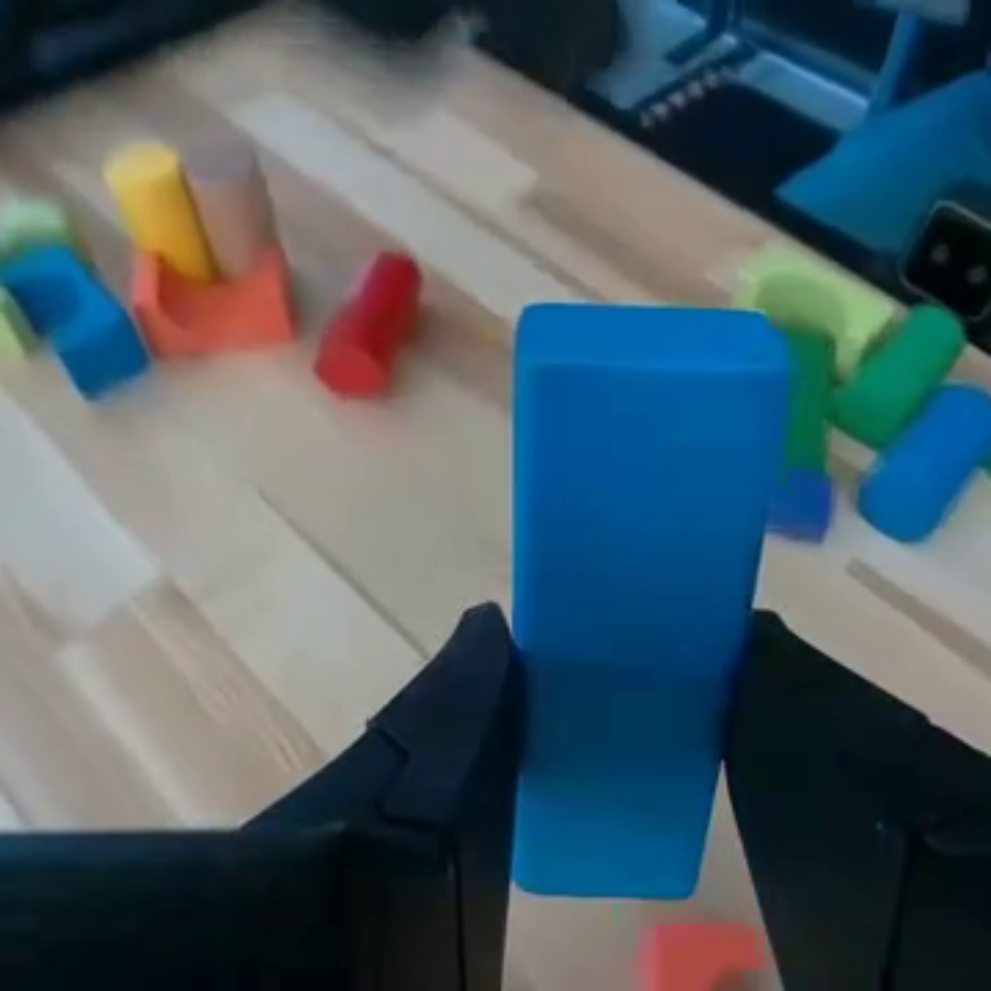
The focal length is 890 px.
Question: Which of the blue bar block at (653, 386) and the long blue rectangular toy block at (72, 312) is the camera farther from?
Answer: the long blue rectangular toy block

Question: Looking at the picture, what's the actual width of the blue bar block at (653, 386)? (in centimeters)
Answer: ~2 centimeters

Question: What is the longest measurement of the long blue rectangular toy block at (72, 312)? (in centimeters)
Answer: ~7 centimeters

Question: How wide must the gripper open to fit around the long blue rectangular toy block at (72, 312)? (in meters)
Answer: ~0.03 meters

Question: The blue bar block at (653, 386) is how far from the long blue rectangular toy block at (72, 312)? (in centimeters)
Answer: ~35 centimeters

